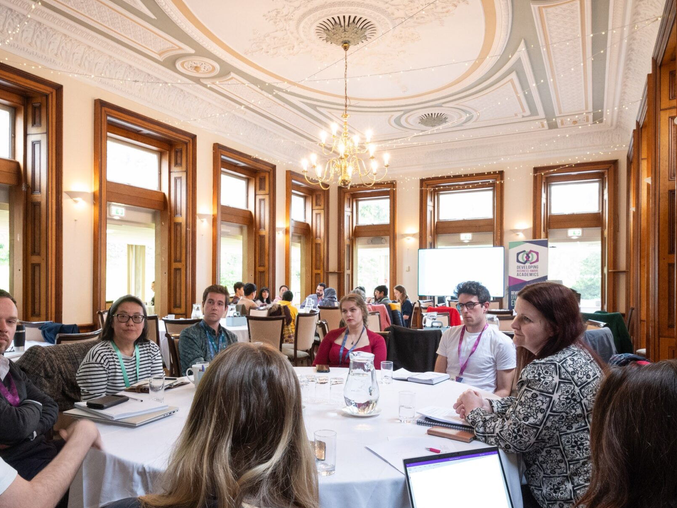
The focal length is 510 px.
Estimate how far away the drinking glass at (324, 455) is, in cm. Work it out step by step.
Opposite edges: (325, 429), (324, 475)
Real span ≈ 13.7 cm
Apparent span = √((325 − 324)² + (475 − 429)²) = 46 px
Depth = focal length × real span ÷ apparent span = 510 × 13.7 ÷ 46 = 151.9 cm
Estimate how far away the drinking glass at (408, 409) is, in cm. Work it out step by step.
Opposite edges: (406, 391), (407, 422)
Real span ≈ 12.4 cm
Apparent span = √((407 − 406)² + (422 − 391)²) = 31 px
Depth = focal length × real span ÷ apparent span = 510 × 12.4 ÷ 31 = 204.0 cm
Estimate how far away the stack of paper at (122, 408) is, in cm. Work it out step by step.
Opposite edges: (74, 404), (169, 406)
Real span ≈ 38.0 cm
Apparent span = √((169 − 74)² + (406 − 404)²) = 95 px
Depth = focal length × real span ÷ apparent span = 510 × 38.0 ÷ 95 = 204.0 cm
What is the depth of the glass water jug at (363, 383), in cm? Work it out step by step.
Opposite edges: (361, 350), (361, 415)
Real span ≈ 26.1 cm
Apparent span = 415 − 350 = 65 px
Depth = focal length × real span ÷ apparent span = 510 × 26.1 ÷ 65 = 204.8 cm
